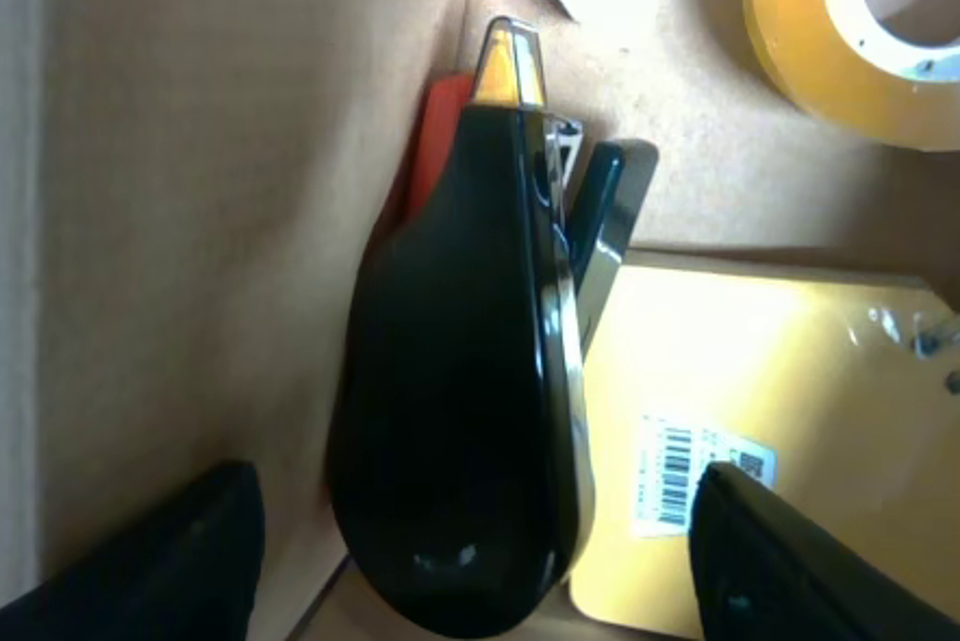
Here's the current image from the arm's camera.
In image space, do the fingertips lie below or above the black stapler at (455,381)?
below

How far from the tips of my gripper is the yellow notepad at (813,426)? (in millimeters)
70 mm

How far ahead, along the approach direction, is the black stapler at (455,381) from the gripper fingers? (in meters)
0.018 m

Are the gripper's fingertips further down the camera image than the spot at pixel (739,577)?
no

